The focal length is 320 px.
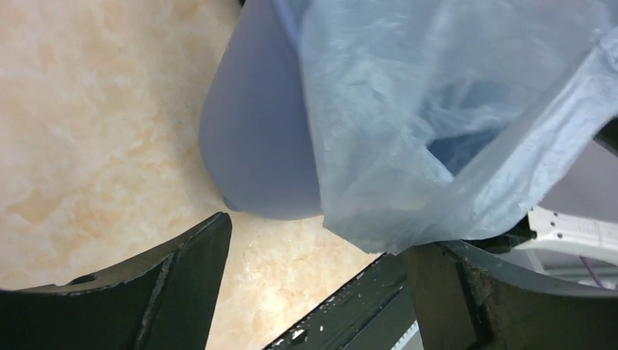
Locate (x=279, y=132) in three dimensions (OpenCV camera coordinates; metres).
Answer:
(-0.024, -0.029, 0.218)

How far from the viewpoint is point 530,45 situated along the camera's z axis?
0.153 metres

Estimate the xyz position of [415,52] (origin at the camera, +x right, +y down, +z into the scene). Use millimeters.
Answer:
(51, -62, 159)

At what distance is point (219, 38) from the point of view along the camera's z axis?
0.458 meters

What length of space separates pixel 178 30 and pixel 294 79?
0.338 m

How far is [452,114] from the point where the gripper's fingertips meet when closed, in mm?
88

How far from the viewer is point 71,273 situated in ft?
0.966

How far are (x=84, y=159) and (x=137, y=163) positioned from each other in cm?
4.9

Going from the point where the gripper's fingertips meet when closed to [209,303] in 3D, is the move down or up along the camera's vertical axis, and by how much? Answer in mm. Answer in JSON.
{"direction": "down", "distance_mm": 29}

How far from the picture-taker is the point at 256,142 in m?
0.244

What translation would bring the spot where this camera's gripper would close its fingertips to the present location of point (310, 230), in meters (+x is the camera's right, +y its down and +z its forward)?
(-0.006, 0.060, 0.300)

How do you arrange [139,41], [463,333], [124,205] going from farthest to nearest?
1. [139,41]
2. [124,205]
3. [463,333]

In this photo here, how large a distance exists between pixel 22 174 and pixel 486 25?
0.396 meters

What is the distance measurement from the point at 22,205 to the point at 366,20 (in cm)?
34.2

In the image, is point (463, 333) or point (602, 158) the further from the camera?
point (602, 158)

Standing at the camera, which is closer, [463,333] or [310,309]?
[463,333]

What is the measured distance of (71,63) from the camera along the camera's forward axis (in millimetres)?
344

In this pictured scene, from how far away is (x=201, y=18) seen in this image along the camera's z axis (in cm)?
45.0

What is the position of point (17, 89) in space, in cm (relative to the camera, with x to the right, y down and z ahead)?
(-29.7, -8.6, 31.2)

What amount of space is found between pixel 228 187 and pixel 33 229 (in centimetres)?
17.9

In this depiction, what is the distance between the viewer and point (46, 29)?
0.339 m

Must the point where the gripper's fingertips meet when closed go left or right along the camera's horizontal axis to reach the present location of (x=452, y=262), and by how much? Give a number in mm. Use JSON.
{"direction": "right", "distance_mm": 39}

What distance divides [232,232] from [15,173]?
217mm

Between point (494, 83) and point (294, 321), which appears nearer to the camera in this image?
point (494, 83)

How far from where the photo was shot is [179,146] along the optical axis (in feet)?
1.256

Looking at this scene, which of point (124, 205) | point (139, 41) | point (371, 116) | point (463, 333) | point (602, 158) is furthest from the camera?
point (602, 158)

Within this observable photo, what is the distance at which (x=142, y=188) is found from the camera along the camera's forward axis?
348 millimetres
